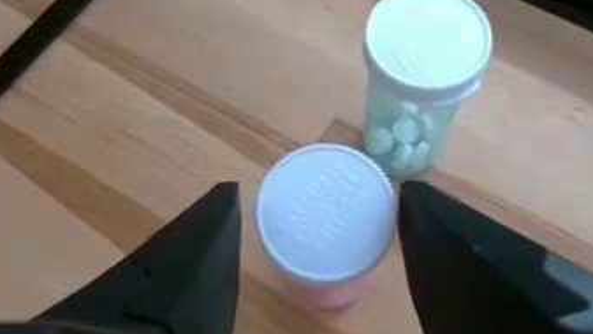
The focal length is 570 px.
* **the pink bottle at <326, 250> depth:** 10.6 centimeters.
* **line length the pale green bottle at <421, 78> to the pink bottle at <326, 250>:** 3.9 centimeters.
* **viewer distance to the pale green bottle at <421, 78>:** 11.4 centimeters.
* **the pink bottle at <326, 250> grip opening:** 2.7 centimeters.
